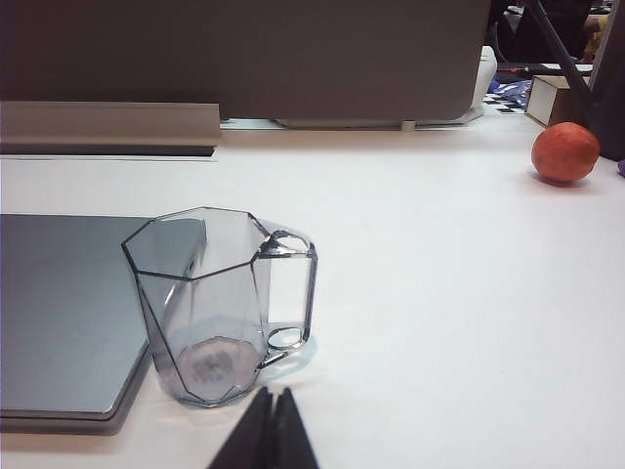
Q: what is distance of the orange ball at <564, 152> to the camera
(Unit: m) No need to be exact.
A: It's 0.57 m away.
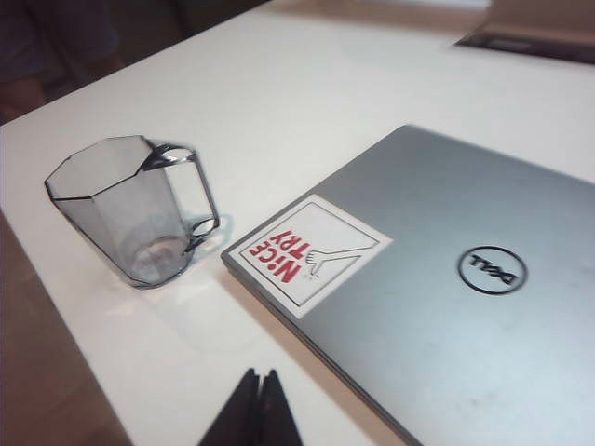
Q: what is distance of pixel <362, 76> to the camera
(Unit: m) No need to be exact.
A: It's 0.57 m away.
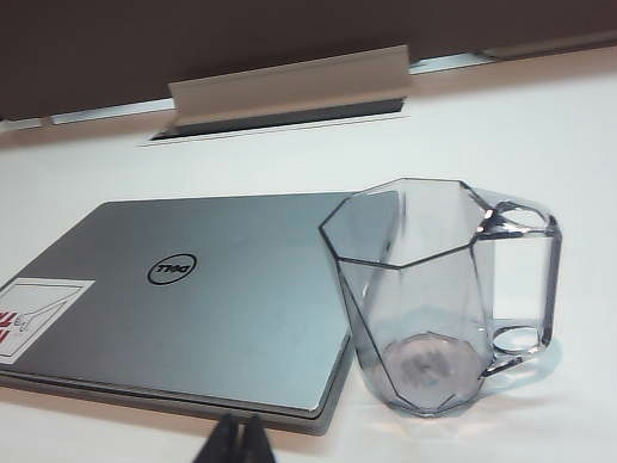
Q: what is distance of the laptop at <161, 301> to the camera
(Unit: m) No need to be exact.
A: It's 0.39 m away.
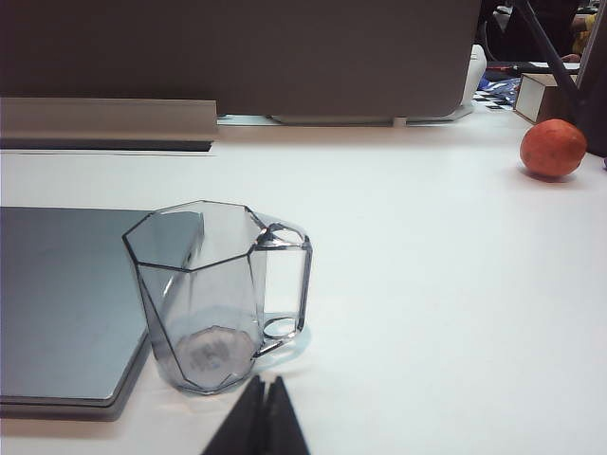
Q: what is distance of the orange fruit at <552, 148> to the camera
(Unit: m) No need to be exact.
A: It's 0.57 m away.
